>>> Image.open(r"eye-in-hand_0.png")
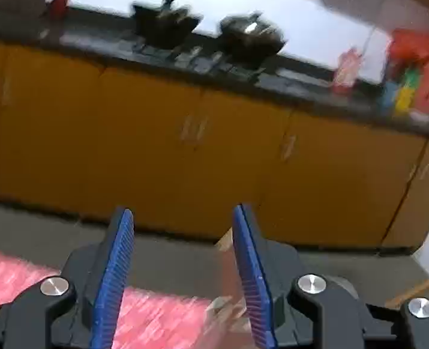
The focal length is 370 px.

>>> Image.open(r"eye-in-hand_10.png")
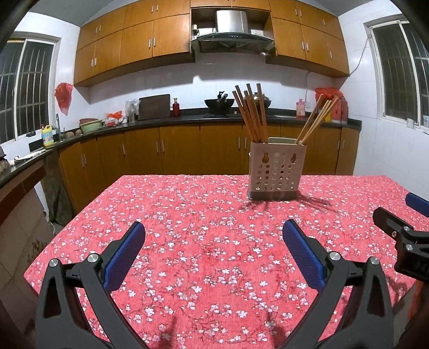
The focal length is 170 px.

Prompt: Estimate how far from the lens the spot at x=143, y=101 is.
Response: 181 centimeters

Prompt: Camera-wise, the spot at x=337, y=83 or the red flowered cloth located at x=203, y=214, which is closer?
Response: the red flowered cloth located at x=203, y=214

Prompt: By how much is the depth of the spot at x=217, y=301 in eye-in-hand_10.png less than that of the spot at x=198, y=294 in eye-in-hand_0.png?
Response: 122 centimeters

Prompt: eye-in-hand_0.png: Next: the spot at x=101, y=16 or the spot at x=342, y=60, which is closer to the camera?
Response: the spot at x=101, y=16

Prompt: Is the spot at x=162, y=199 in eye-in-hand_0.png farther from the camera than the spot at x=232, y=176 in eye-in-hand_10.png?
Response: yes

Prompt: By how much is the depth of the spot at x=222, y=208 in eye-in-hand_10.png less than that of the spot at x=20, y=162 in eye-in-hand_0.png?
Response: 98 centimeters

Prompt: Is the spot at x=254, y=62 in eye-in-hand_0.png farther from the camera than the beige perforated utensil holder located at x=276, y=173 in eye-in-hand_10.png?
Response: yes

